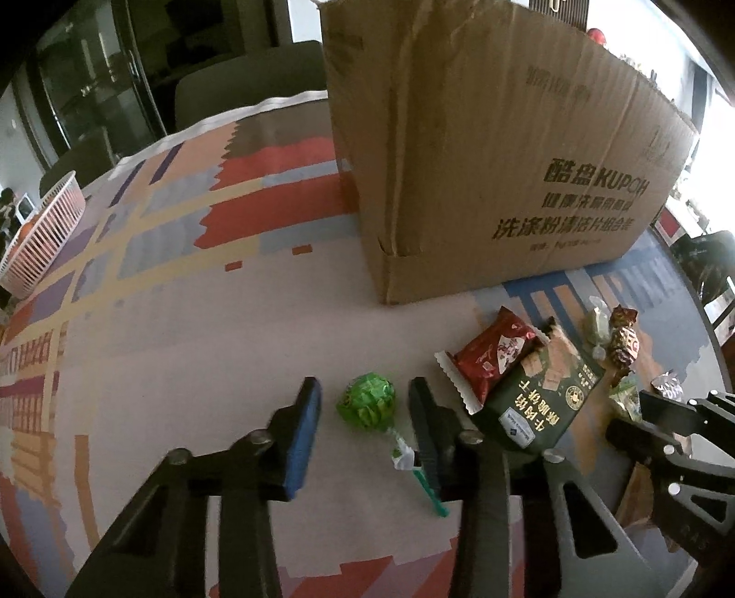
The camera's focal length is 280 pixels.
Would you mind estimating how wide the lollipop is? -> 2.3cm
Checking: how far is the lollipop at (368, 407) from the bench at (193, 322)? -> 12.5cm
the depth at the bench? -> 15.8cm
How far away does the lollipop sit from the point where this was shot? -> 10.8cm
